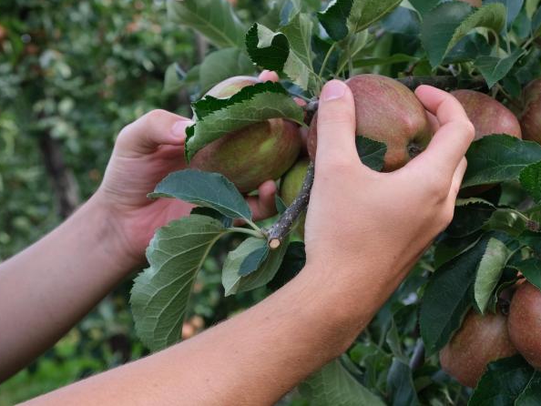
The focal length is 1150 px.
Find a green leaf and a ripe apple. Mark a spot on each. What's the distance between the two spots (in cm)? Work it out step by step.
Green leaf: pixel (170, 278), depth ≈ 82.0 cm
Ripe apple: pixel (386, 118), depth ≈ 79.6 cm
Gap across the image ≈ 19.1 cm
Depth gap = 82.0 - 79.6 = 2.4 cm
Distance = sqrt(gap across the image^2 + depth gap^2) = sqrt(19.1^2 + 2.4^2) = 19.3 cm
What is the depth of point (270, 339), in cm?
73.0
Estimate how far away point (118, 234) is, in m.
1.044
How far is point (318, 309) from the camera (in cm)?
73.2
